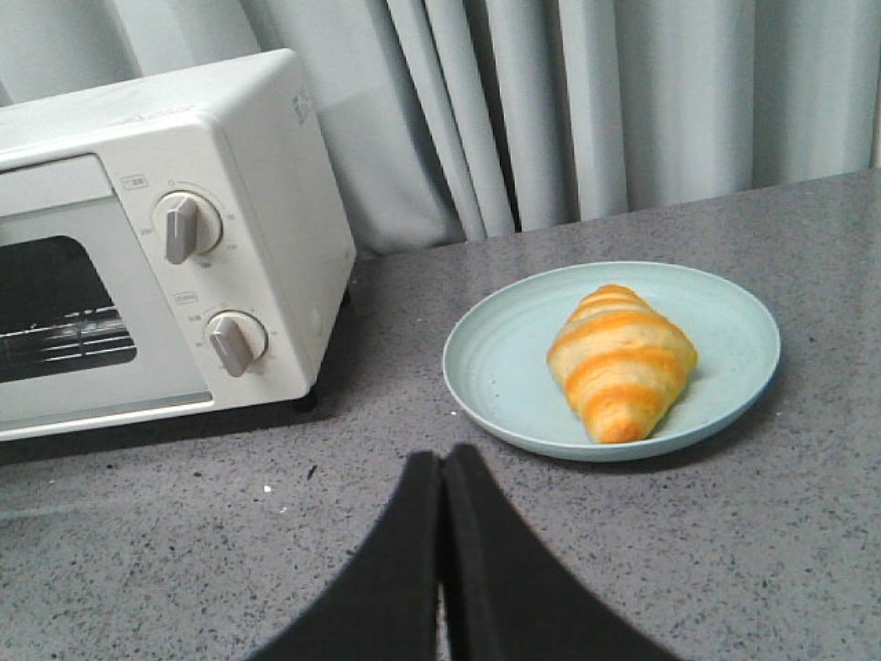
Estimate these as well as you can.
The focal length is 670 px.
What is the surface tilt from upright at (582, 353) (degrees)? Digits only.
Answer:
55
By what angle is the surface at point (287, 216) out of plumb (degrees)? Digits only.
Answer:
0
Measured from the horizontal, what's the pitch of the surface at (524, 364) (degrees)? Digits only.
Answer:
2
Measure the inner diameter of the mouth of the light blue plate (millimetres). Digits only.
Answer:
195
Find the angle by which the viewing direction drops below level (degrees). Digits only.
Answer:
30
